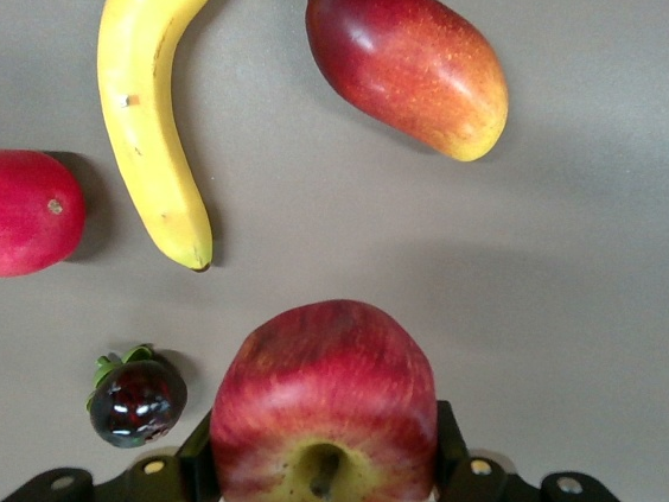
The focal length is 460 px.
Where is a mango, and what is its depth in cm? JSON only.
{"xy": [407, 61], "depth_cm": 21.4}
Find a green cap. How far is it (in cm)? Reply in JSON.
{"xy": [139, 354], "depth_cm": 33.0}
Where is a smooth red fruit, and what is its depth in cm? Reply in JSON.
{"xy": [25, 213], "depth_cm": 24.9}
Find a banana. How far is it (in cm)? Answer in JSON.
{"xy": [150, 114], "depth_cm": 25.1}
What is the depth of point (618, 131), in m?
0.27
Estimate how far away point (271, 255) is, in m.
0.31
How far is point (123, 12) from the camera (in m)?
0.23
